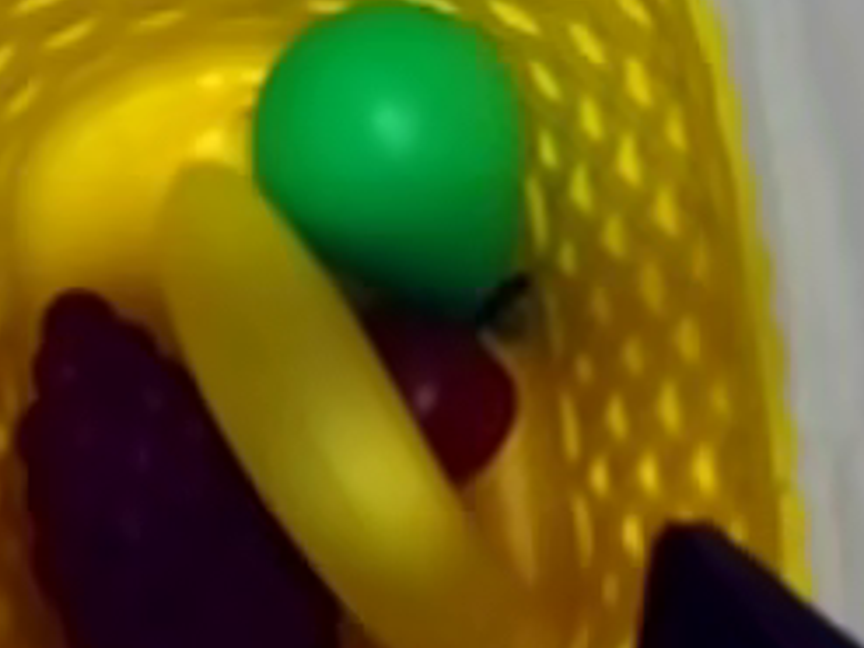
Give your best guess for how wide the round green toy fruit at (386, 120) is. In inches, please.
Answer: I'd say 2.6 in.
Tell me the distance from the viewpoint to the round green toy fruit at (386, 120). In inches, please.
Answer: Approximately 12.1 in.
